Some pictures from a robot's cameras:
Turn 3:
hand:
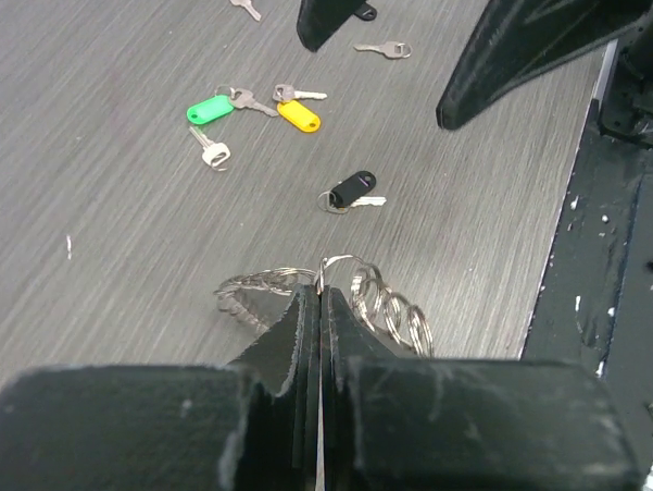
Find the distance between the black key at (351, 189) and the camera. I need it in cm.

The picture puts the black key at (351, 189) at a depth of 37.8 cm.

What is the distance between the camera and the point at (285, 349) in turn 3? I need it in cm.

The z-distance from the camera to the point at (285, 349) in turn 3 is 8.9 cm.

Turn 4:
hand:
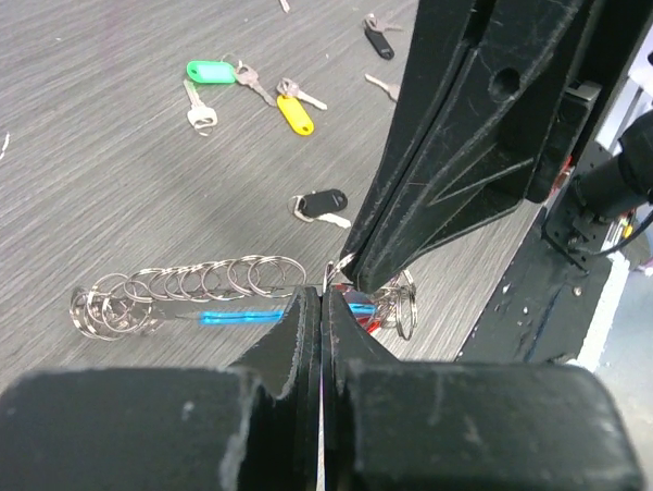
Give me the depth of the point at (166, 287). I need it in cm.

The range from the camera to the point at (166, 287) is 30.8 cm.

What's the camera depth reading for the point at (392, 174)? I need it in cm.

The point at (392, 174) appears at a camera distance of 14.3 cm.

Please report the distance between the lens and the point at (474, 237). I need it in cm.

The picture puts the point at (474, 237) at a depth of 43.1 cm.

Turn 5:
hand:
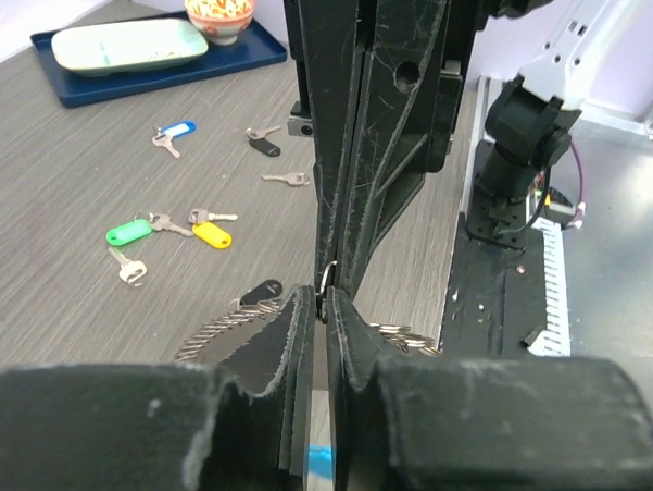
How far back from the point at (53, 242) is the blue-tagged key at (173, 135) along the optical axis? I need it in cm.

The blue-tagged key at (173, 135) sits deeper in the scene than the point at (53, 242), by 12.5 cm.

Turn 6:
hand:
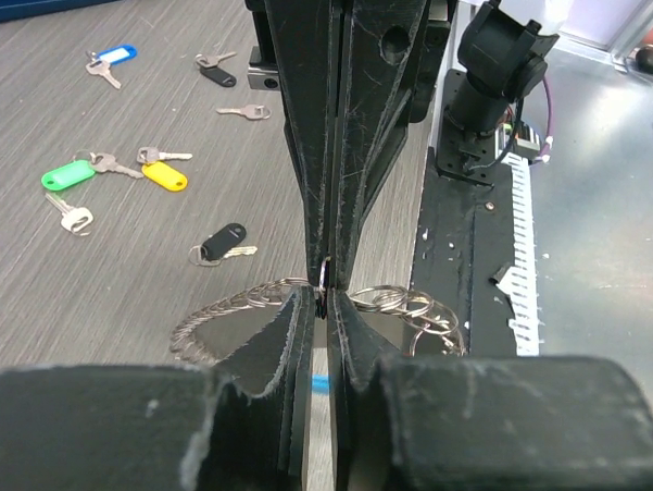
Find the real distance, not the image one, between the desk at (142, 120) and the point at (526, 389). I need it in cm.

The distance separating the desk at (142, 120) and the point at (526, 389) is roughly 49.0 cm.

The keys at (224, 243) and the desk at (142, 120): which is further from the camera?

Comparing the keys at (224, 243) with the desk at (142, 120), the object at greater depth is the desk.

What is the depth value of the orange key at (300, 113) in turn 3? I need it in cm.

Relative to the camera, the orange key at (300, 113) in turn 3 sits at a depth of 40.8 cm.

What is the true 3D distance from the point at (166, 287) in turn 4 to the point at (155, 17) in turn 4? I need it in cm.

distance from the point at (166, 287) in turn 4 to the point at (155, 17) in turn 4 is roughly 26.6 cm

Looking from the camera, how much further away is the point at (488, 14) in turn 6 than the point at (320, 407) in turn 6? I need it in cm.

Taking the point at (320, 407) in turn 6 as the reference, the point at (488, 14) in turn 6 is farther away by 8.3 cm.

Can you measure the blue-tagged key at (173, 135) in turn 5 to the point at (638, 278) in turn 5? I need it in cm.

From the blue-tagged key at (173, 135) in turn 5 to the point at (638, 278) in turn 5 it is 59.8 cm.

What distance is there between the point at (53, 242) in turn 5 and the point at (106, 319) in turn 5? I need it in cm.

The straight-line distance between the point at (53, 242) in turn 5 and the point at (106, 319) in turn 5 is 11.6 cm.

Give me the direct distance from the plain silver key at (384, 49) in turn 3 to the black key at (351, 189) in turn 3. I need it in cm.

The vector from the plain silver key at (384, 49) in turn 3 to the black key at (351, 189) in turn 3 has a length of 17.4 cm.

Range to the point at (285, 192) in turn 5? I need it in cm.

The estimated depth of the point at (285, 192) in turn 5 from the camera is 51.8 cm.

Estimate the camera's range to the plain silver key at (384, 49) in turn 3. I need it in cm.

The z-distance from the camera to the plain silver key at (384, 49) in turn 3 is 44.5 cm.

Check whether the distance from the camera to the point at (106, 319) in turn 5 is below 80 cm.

Yep.

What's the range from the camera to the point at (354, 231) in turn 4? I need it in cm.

The point at (354, 231) in turn 4 is at a depth of 15.1 cm.

